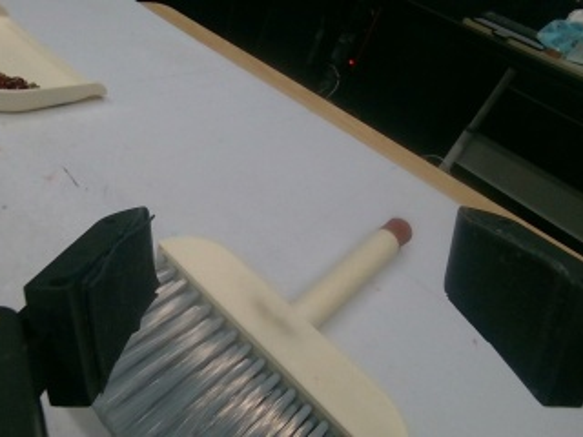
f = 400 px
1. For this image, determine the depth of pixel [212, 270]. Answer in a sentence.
In this image, the depth of pixel [212, 270] is roughly 20.9 centimeters.
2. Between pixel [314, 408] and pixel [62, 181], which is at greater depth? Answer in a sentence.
Comparing pixel [62, 181] and pixel [314, 408], the more distant object is pixel [62, 181].
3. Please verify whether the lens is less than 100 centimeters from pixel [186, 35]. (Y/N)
Y.
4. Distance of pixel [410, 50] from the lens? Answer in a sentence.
Pixel [410, 50] has a depth from the camera of 173.8 centimeters.
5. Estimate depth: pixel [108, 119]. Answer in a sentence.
The camera is separated from pixel [108, 119] by 32.2 centimeters.
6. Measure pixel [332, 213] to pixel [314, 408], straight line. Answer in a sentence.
Going straight from pixel [332, 213] to pixel [314, 408] covers 17.6 centimeters.
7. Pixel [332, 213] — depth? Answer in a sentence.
The range from the camera to pixel [332, 213] is 32.6 centimeters.
